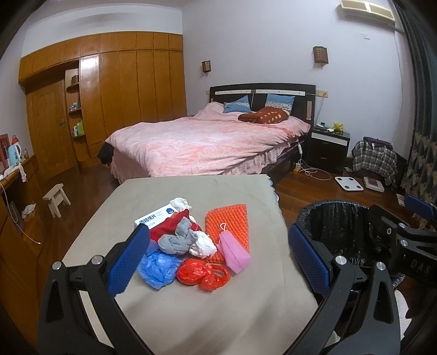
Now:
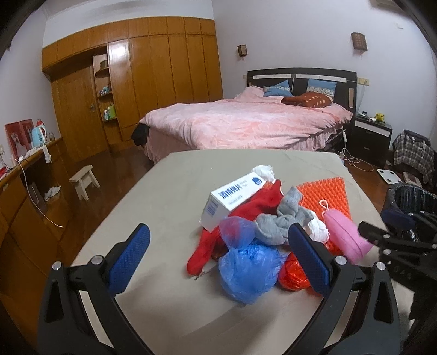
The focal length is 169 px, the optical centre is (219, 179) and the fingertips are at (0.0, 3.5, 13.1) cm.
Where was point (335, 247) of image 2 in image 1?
[224, 259]
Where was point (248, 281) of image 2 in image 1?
[152, 273]
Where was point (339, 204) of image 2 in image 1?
[238, 226]
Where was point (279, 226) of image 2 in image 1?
[171, 242]
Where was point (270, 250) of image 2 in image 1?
[168, 257]
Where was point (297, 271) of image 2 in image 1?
[184, 271]
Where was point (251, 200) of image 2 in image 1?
[159, 225]
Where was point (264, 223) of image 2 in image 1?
[162, 240]
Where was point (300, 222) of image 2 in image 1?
[188, 240]
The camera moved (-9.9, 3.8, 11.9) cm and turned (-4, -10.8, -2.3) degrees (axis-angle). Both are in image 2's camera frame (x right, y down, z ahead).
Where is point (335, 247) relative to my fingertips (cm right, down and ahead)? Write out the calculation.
In image 1: (224, 259)
Lens distortion: too large to triangulate
Depth by eye ≈ 17.2 cm
Right of the camera ≈ 15.5 cm
Down from the camera ≈ 9.2 cm
From the fingertips = (right, down, depth) − fingertips = (15.5, 9.2, 17.2) − (0.0, 3.5, 13.1) = (15.5, 5.7, 4.1) cm
Between the fingers? no
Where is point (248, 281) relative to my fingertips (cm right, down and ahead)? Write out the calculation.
In image 1: (152, 273)
Lens distortion: too large to triangulate
Depth by eye ≈ 13.4 cm
Right of the camera ≈ 2.6 cm
Down from the camera ≈ 9.5 cm
From the fingertips = (right, down, depth) − fingertips = (2.6, 9.5, 13.4) − (0.0, 3.5, 13.1) = (2.6, 6.0, 0.3) cm
Between the fingers? no
